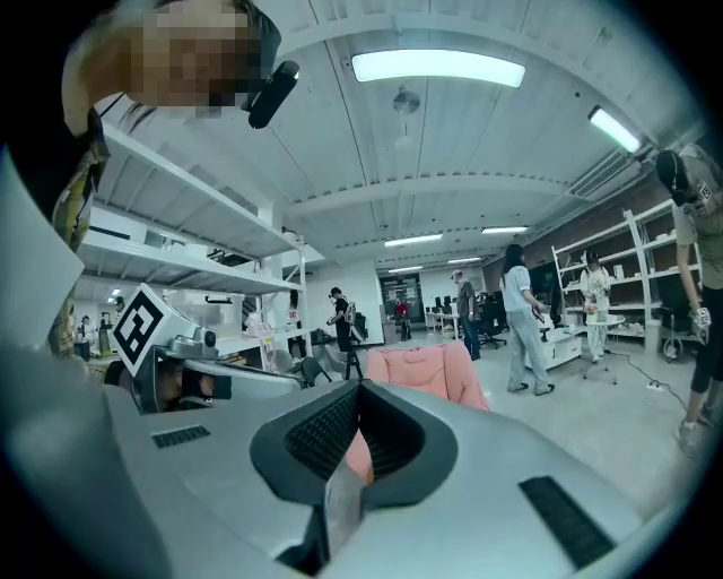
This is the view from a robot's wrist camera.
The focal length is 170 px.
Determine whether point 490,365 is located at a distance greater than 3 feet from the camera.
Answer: yes
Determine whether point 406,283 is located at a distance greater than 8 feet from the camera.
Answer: yes
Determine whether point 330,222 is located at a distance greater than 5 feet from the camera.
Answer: yes
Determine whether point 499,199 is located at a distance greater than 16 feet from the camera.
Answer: no
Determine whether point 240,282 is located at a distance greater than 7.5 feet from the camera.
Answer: no
